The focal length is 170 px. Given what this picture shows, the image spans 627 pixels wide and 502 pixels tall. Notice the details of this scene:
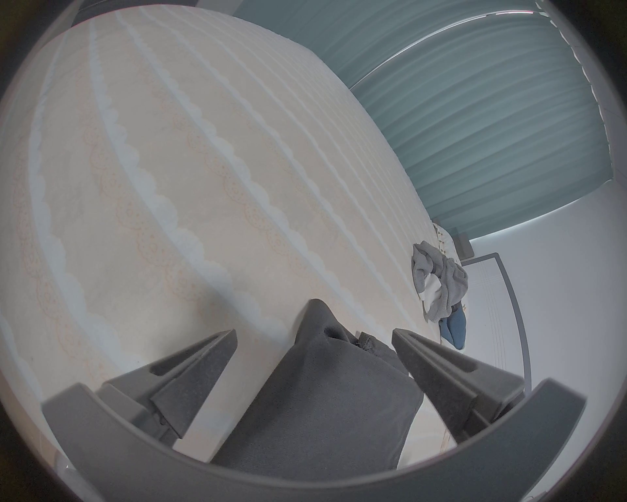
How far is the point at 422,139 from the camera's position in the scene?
1.02 m

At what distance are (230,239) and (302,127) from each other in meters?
0.22

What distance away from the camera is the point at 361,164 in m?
0.36

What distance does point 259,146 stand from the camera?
0.16 metres

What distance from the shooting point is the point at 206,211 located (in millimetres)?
110

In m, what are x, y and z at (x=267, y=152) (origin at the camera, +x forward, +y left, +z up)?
(0.166, 0.049, 0.107)

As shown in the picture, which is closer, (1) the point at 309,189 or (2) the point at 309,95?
(1) the point at 309,189

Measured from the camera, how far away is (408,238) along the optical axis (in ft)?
1.46

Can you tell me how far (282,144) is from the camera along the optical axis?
0.19 meters

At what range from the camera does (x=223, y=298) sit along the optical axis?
0.10m

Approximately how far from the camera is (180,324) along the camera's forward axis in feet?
0.26

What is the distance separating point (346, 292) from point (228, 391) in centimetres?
14.8

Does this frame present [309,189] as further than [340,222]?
No

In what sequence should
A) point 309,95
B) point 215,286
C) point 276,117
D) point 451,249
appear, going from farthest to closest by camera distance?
point 451,249 > point 309,95 > point 276,117 > point 215,286

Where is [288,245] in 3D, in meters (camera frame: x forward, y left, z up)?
(0.153, 0.022, 0.005)

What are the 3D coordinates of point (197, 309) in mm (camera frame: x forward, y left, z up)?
(90, 71, -36)

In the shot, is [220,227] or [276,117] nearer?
[220,227]

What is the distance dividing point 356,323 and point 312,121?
33.3cm

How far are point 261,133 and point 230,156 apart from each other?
0.06 m

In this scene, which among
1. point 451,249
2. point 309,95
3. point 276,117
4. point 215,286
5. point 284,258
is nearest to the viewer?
point 215,286

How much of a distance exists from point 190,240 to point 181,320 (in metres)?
0.05

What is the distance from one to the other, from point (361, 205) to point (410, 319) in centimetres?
25.2

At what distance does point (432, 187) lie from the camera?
121.5cm
